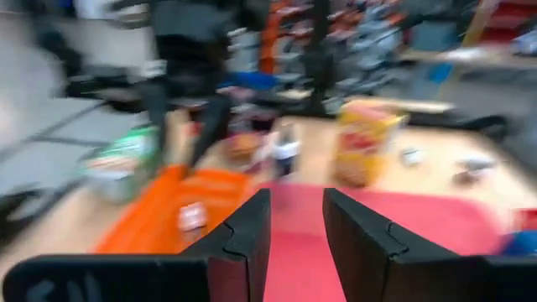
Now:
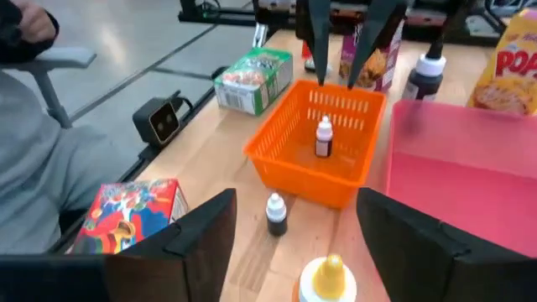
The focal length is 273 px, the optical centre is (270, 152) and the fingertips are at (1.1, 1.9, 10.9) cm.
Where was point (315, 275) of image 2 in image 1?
out of view
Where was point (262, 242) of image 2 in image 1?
out of view
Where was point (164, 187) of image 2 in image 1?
out of view
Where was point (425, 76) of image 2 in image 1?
[279, 159]
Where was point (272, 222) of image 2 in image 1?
out of view
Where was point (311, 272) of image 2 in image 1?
out of view
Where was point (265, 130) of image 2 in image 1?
[124, 225]
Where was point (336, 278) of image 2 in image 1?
out of view
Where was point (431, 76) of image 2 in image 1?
[283, 159]
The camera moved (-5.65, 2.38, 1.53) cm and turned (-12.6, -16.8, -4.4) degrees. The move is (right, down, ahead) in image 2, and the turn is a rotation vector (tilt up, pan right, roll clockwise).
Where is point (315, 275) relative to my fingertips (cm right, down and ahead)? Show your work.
Match in image 1: out of view, so can't triangulate
Depth ~ 12.7 cm
Right of the camera = (x - centre x) * depth / focal length = (315 - 270) * 12.7 / 273 = 2.1 cm
Down from the camera = (y - centre y) * depth / focal length = (275 - 152) * 12.7 / 273 = 5.7 cm
From the fingertips = (right, down, depth) - fingertips = (2.1, 5.7, 12.7) - (1.1, 1.9, 10.9) = (1.0, 3.8, 1.8) cm
Between the fingers? no
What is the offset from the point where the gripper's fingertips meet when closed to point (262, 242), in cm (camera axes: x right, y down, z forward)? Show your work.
Match in image 1: out of view, so can't triangulate
Depth ~ 25.1 cm
Right of the camera = (x - centre x) * depth / focal length = (262 - 270) * 25.1 / 273 = -0.7 cm
Down from the camera = (y - centre y) * depth / focal length = (242 - 152) * 25.1 / 273 = 8.3 cm
From the fingertips = (right, down, depth) - fingertips = (-0.7, 8.3, 25.1) - (1.1, 1.9, 10.9) = (-1.8, 6.4, 14.2) cm
Between the fingers? no
